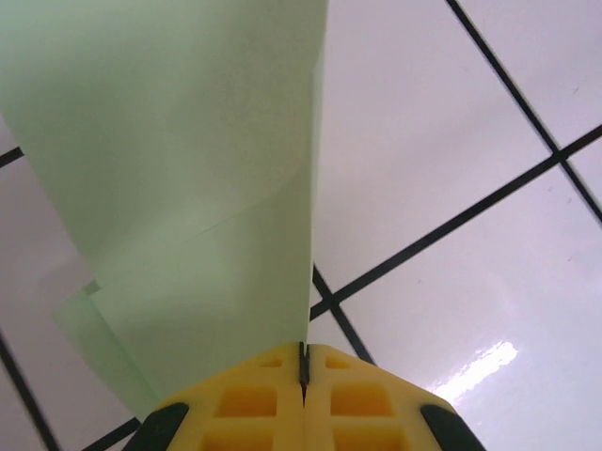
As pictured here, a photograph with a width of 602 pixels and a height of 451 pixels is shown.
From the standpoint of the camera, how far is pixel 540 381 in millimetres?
126

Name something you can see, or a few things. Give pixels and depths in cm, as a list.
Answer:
- paper plane (188, 187): 12.8 cm

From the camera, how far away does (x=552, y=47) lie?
14.1 centimetres

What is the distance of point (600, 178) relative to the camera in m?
0.135

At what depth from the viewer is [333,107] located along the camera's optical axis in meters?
0.135

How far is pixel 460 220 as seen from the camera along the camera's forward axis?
13.1cm

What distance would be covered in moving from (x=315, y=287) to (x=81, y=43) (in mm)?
119

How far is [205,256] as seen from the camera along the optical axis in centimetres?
12.6

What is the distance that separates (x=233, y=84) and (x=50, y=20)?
68 millimetres

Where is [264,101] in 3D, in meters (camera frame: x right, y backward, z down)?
(-0.012, -0.133, -0.045)

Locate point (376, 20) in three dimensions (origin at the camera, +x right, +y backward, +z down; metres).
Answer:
(0.029, -0.140, -0.079)

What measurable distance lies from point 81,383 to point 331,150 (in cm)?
11.5

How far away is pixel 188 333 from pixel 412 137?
0.104 metres

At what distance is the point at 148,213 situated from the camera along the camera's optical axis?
12.7cm

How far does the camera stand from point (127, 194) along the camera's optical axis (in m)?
0.127
